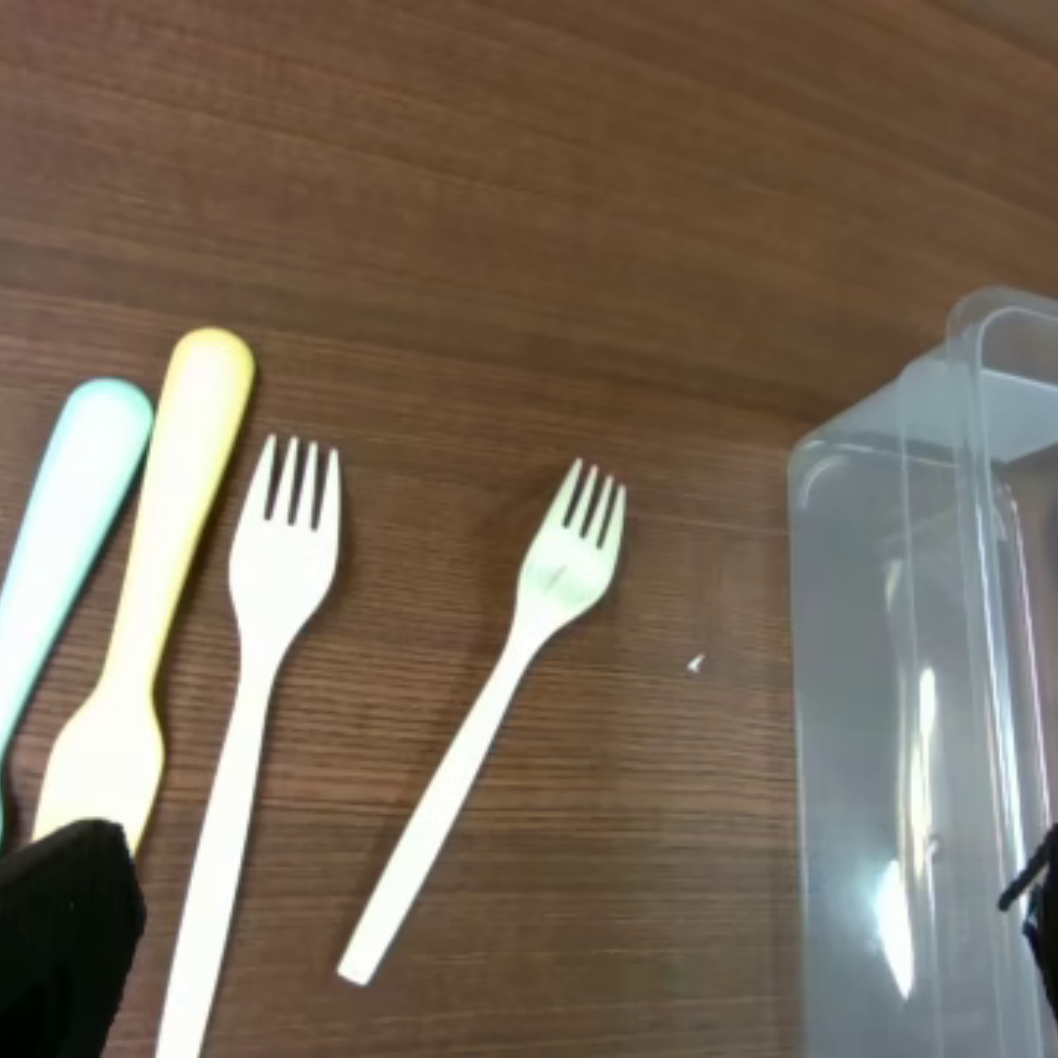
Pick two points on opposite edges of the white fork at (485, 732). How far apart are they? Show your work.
Physical size ~ 16.3 cm
Endpoints: (360, 983), (611, 481)
Size in the image = sqrt((611 - 360)**2 + (983 - 481)**2) = 561 px
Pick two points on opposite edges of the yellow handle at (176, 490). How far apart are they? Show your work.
Physical size ~ 10.1 cm
Endpoints: (121, 686), (223, 330)
Size in the image = sqrt((223 - 121)**2 + (686 - 330)**2) = 370 px
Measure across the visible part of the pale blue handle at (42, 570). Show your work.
Physical size ~ 1.7 cm
Endpoints: (13, 558), (81, 586)
Size in the image = sqrt((81 - 13)**2 + (586 - 558)**2) = 74 px
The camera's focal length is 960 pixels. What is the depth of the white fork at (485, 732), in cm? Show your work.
Distance = focal length * physical size / size in the image = 960 * 16.3 / 561 = 27.9 cm
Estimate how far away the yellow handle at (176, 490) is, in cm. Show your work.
Distance = focal length * physical size / size in the image = 960 * 10.1 / 370 = 26.2 cm
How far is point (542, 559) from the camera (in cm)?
28.6
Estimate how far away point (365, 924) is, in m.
0.25
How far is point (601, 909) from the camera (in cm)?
28.1
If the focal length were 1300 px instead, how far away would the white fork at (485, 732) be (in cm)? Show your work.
Distance = focal length * physical size / size in the image = 1300 * 16.3 / 561 = 37.8 cm
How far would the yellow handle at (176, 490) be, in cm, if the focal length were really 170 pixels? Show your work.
Distance = focal length * physical size / size in the image = 170 * 10.1 / 370 = 4.6 cm
